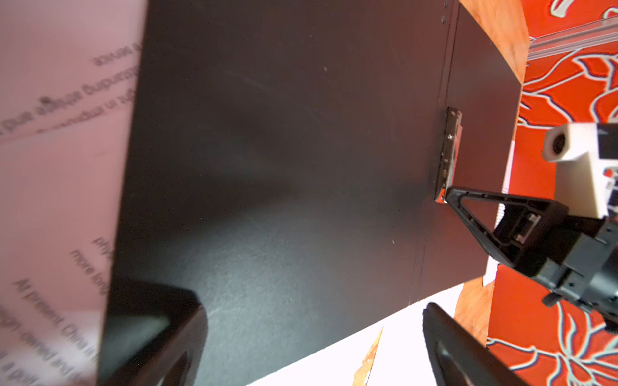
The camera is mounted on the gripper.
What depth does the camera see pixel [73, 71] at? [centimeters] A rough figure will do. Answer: 7
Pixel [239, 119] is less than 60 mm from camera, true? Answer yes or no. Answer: no
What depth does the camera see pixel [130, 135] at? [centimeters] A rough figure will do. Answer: 8
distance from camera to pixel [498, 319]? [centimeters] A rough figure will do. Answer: 58
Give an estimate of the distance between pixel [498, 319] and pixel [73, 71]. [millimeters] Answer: 842
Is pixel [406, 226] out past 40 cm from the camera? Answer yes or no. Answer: no
